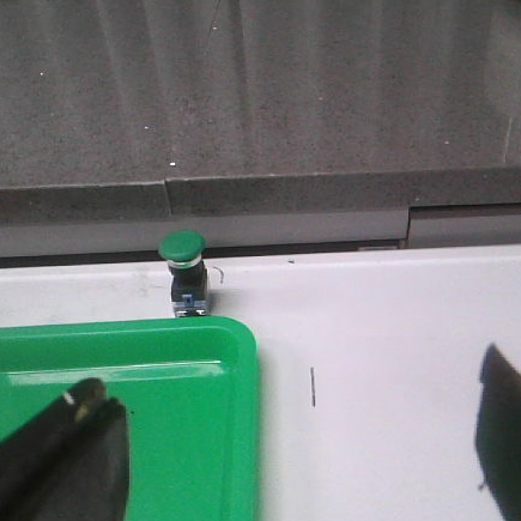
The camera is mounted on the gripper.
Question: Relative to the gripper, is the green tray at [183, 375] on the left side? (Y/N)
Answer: Y.

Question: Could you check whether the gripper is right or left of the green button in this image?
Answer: Right.

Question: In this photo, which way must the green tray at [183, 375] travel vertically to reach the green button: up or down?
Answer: Up.

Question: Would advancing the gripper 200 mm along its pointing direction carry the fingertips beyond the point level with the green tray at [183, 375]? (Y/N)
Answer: N.

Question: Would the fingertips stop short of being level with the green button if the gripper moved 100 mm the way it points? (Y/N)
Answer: Y.

